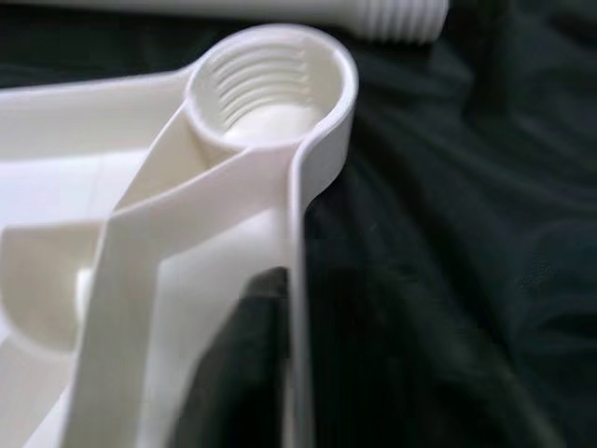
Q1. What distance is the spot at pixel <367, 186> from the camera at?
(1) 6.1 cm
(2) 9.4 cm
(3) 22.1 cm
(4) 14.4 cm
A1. (4) 14.4 cm

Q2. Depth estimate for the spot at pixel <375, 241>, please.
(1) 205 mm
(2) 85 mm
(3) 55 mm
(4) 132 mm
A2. (4) 132 mm

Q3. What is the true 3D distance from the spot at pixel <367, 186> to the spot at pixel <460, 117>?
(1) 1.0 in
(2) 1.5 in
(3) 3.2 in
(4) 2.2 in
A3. (4) 2.2 in

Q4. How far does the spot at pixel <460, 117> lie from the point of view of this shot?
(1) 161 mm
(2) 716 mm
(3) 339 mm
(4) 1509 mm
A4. (1) 161 mm

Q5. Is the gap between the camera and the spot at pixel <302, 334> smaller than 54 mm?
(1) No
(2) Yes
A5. (1) No

